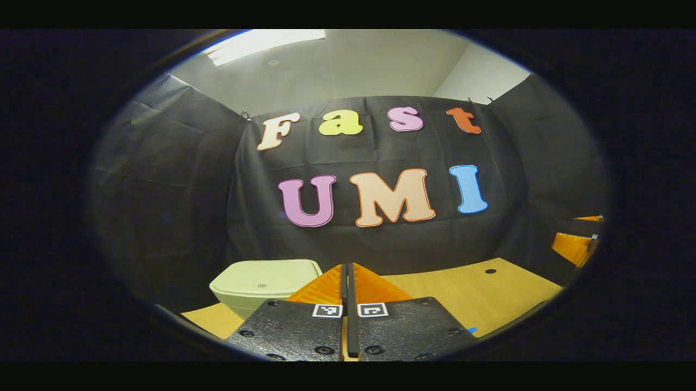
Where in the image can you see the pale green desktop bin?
[261,282]

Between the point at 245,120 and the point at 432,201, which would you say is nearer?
the point at 432,201

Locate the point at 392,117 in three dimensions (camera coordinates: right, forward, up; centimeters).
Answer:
(25.9, 87.9, 53.2)

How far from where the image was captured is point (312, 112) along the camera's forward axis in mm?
1008

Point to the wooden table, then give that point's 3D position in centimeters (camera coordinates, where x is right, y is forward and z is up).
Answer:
[462, 293], at (43.8, 44.7, -41.8)

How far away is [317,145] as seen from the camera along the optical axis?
2.903 feet

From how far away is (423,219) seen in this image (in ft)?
2.260

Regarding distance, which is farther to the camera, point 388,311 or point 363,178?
point 363,178

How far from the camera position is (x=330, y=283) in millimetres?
105

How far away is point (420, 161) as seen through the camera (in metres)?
0.757

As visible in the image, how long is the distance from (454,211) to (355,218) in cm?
45.4

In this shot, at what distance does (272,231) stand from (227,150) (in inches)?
26.18

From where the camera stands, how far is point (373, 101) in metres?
0.966

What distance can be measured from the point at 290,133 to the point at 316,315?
108.5cm

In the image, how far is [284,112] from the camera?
1064 mm

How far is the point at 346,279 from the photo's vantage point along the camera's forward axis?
112mm

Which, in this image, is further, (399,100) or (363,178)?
(399,100)

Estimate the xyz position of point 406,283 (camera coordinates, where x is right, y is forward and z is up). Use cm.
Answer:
(25.5, 63.3, -42.6)

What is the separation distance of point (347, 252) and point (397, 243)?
0.758 ft
